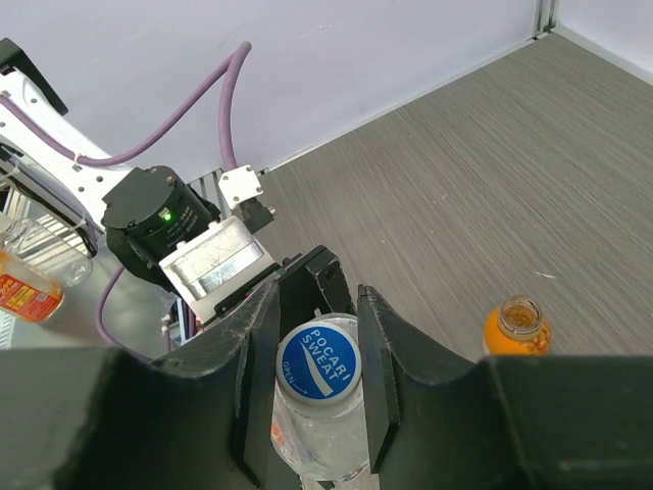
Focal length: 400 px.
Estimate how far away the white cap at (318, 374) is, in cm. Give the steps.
Real span ≈ 2.6 cm
Edges: (318, 321), (318, 404)
Span in pixels = 404 − 321 = 83 px
Depth = focal length × real span ÷ span in pixels = 400 × 2.6 ÷ 83 = 12.5 cm
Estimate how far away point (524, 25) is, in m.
0.79
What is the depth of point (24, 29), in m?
0.56
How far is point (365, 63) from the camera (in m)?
0.75
